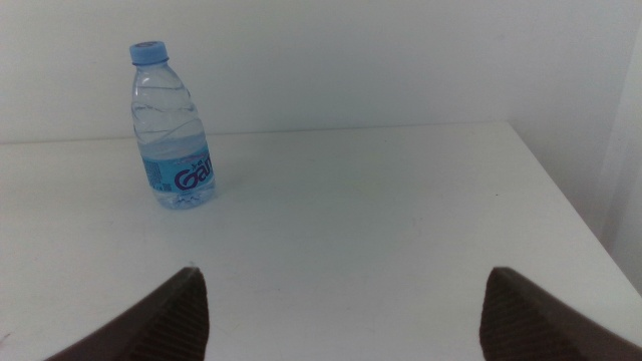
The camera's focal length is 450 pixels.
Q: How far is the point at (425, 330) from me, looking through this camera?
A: 32.6 centimeters
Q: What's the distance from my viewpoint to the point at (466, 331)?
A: 32.3 centimeters
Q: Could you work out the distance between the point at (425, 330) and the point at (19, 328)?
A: 30.4 centimeters
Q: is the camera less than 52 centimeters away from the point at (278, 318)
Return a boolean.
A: true
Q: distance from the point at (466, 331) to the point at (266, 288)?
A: 15.7 centimeters
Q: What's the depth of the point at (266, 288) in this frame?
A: 37.2 centimeters
